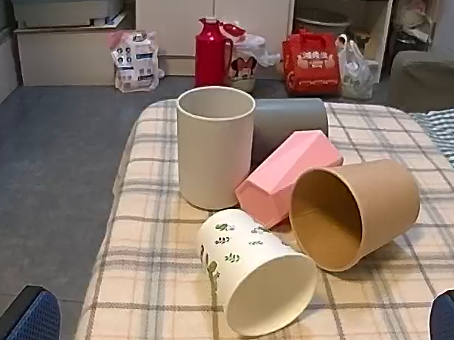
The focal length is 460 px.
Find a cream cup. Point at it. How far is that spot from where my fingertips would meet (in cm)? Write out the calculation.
Where the fingertips would meet: at (243, 280), depth ≈ 13.1 cm
Cream cup: at (214, 146), depth ≈ 39.1 cm
Ahead = object depth − fingertip depth = 39.1 − 13.1 = 26.0 cm
Right of the fingertips ≈ -2.5 cm
Down from the fingertips ≈ -4.9 cm
Straight-line distance = √(ahead² + right² + down²) = √(26.0² + (-2.5)² + (-4.9)²) = 26.6 cm
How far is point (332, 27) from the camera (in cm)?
200.4
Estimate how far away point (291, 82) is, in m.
1.91
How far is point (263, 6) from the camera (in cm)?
190.2
